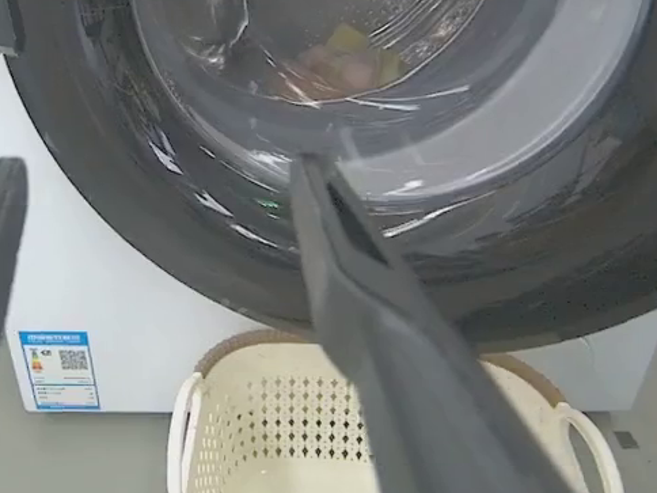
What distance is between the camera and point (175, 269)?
55.3cm

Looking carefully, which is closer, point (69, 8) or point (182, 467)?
point (69, 8)

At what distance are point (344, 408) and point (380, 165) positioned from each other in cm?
25.0

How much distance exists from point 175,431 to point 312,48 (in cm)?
31.0

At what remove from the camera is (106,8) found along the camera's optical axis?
446mm

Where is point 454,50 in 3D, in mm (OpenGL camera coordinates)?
(97, 152, -533)

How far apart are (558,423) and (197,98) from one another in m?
0.373

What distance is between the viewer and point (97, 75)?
456 mm

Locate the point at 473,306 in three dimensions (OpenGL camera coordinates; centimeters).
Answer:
(9.5, -3.9, -50.3)

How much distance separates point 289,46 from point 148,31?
113 mm

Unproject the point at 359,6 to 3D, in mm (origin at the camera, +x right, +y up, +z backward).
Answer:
(25, 183, -508)

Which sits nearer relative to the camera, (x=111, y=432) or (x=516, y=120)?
(x=516, y=120)

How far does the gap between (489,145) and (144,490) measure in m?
0.455

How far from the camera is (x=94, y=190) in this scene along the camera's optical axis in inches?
19.67

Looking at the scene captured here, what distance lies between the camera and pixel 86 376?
0.664 m

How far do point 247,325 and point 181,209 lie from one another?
0.166 meters

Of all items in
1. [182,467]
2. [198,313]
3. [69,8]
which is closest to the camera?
[69,8]

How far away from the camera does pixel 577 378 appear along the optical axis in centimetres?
72.7

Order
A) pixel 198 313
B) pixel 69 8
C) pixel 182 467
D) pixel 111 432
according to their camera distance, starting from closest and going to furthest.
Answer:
pixel 69 8 → pixel 182 467 → pixel 198 313 → pixel 111 432

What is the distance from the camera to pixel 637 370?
731mm

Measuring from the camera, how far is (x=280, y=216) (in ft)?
1.759

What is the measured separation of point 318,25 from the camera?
512 millimetres
